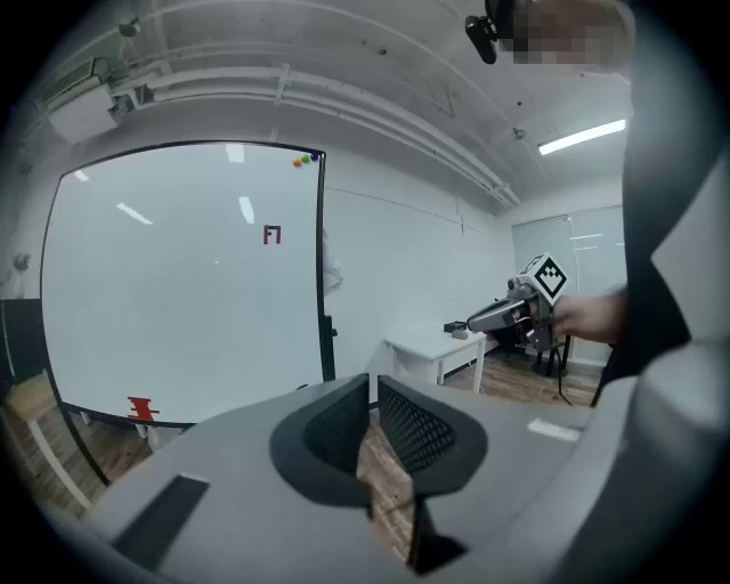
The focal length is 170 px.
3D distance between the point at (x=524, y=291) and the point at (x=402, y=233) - 5.4 feet.
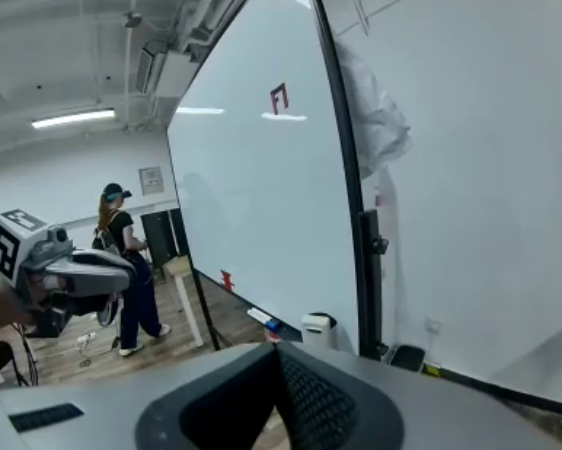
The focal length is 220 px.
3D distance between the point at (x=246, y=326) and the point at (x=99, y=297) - 6.3 feet.
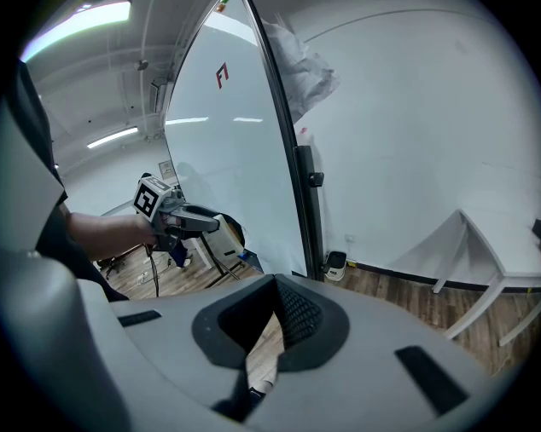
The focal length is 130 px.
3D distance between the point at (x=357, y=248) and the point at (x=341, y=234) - 0.7 feet.
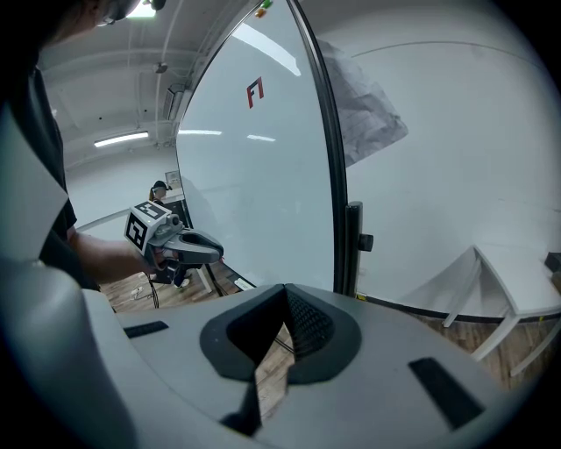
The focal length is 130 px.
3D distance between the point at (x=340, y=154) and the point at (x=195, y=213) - 3.2 feet.
